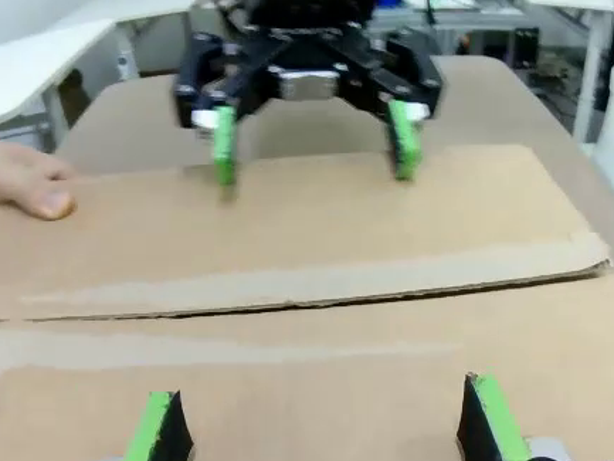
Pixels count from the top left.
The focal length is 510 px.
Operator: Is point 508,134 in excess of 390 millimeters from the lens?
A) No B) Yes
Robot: B
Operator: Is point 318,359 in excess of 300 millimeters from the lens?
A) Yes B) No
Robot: B
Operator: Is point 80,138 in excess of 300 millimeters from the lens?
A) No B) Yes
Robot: B
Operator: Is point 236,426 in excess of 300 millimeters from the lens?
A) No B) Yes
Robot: A
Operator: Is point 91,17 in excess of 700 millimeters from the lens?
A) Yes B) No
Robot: A
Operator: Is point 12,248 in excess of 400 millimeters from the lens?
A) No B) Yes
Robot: A
